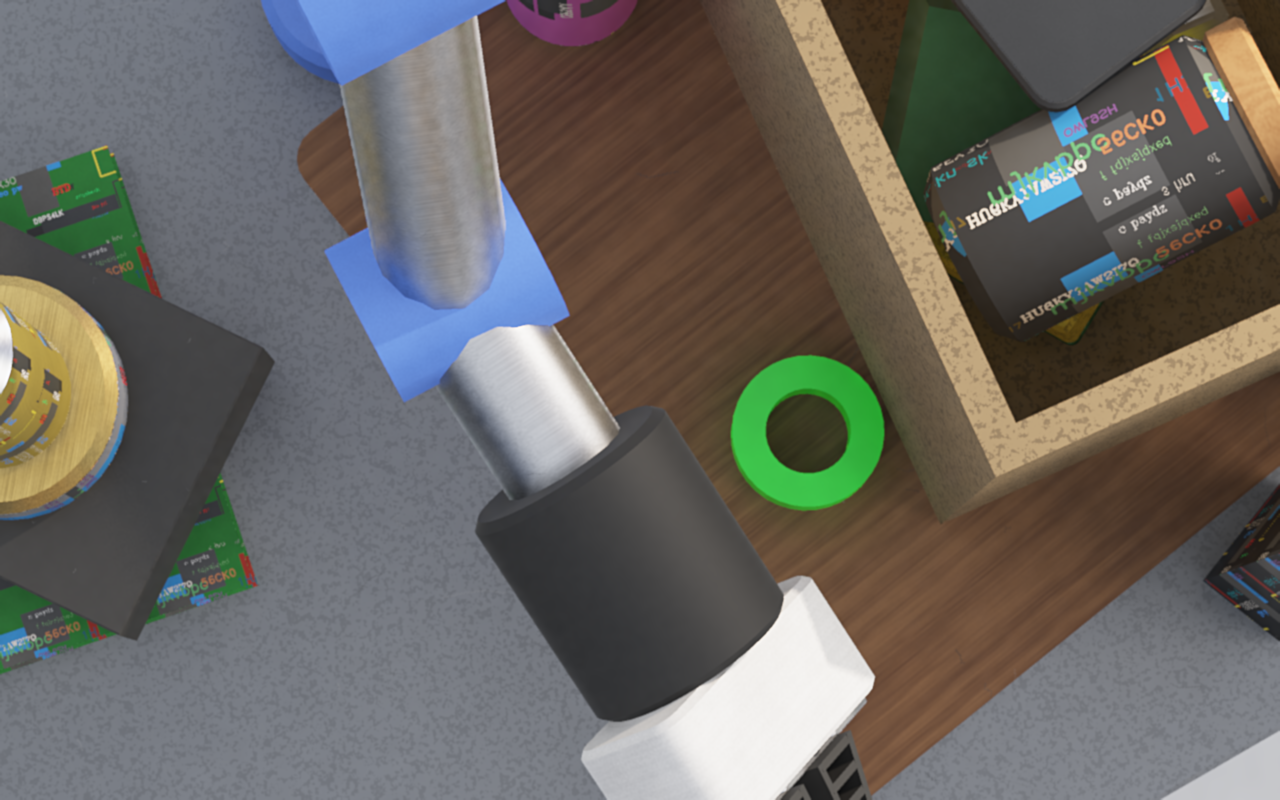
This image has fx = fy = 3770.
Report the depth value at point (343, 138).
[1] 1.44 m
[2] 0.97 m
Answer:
[1] 1.44 m
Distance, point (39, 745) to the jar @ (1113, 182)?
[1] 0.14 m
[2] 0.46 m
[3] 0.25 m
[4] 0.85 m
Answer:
[2] 0.46 m
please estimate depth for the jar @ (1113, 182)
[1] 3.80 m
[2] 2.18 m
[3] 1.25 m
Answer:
[3] 1.25 m
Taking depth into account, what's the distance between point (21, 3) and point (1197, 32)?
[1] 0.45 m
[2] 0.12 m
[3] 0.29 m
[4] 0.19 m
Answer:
[1] 0.45 m
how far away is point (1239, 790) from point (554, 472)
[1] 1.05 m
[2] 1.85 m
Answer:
[1] 1.05 m
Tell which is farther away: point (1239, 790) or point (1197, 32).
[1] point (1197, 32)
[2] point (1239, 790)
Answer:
[2] point (1239, 790)
